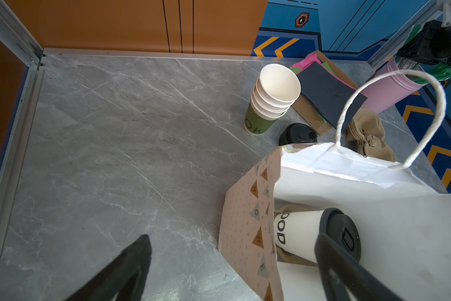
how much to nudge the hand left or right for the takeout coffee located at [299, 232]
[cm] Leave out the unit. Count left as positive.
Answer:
-11.2
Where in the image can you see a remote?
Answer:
No remote in view
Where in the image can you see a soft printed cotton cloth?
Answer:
Not in this picture
